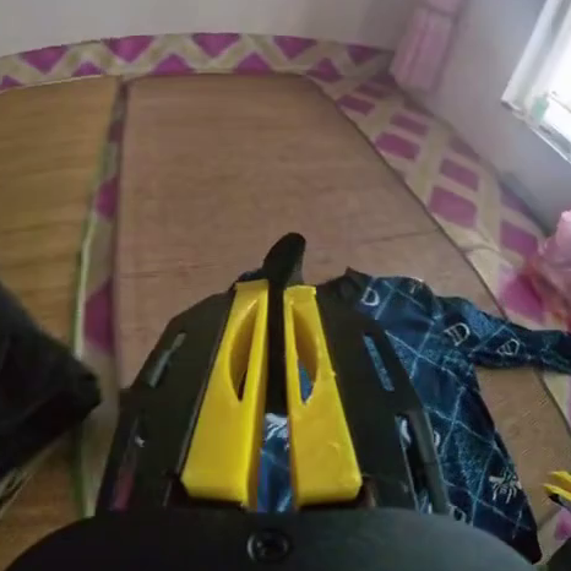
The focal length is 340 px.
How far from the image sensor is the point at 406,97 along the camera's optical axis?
1542 millimetres

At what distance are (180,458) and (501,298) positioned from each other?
91.5 centimetres

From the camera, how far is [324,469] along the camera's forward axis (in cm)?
6.4

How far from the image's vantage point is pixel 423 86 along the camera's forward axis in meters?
1.383

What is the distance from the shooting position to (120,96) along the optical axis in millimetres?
1082

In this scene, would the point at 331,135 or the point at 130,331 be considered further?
the point at 331,135

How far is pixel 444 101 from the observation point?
1378 millimetres

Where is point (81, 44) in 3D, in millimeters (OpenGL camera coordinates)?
(-827, 976, -1050)

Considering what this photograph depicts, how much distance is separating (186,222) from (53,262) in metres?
0.300

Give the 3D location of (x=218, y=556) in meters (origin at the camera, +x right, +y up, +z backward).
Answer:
(-0.011, -0.043, -0.044)

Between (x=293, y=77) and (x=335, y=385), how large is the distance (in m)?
1.656

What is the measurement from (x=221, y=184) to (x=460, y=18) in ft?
4.418

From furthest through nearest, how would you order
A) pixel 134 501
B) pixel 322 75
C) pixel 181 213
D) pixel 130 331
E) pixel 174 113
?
pixel 322 75 → pixel 174 113 → pixel 181 213 → pixel 130 331 → pixel 134 501

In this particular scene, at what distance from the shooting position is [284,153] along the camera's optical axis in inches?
38.88

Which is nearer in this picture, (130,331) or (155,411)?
(155,411)

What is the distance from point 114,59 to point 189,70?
33.0 centimetres

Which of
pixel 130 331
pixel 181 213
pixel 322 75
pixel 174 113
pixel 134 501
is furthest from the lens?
pixel 322 75

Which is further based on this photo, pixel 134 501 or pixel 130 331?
pixel 130 331

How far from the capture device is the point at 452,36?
1.204 m

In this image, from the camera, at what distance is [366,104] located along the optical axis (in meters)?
1.362

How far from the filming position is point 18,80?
1.031 metres

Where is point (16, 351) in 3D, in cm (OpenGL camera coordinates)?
(-32.2, -7.9, -33.5)

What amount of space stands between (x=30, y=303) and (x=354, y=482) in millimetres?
685
